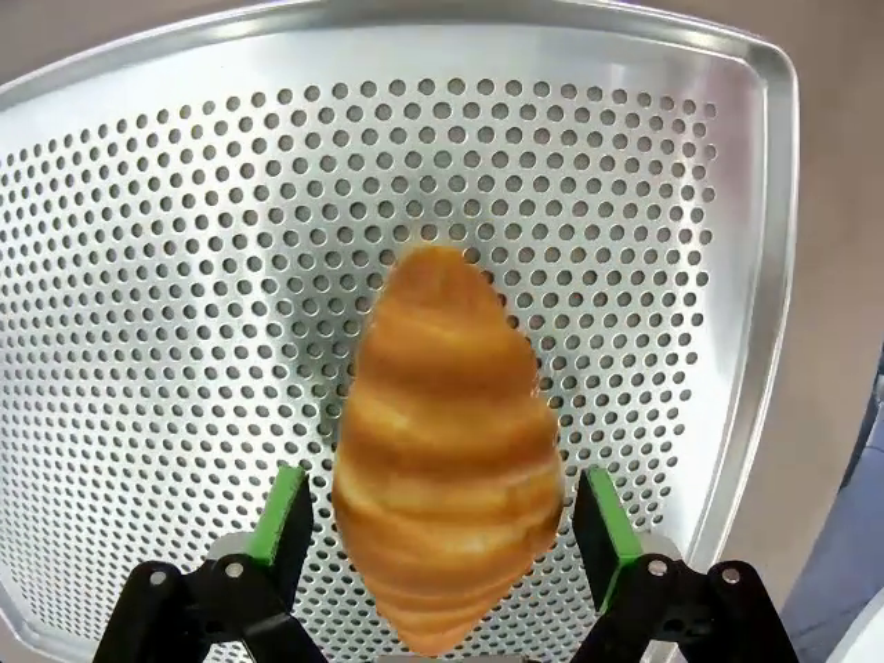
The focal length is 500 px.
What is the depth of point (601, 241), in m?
0.144
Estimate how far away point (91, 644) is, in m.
0.202
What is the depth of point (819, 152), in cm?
13.7
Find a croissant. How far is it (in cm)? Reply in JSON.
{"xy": [446, 491], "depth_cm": 11.8}
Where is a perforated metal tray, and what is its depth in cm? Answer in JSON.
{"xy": [218, 180], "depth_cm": 13.3}
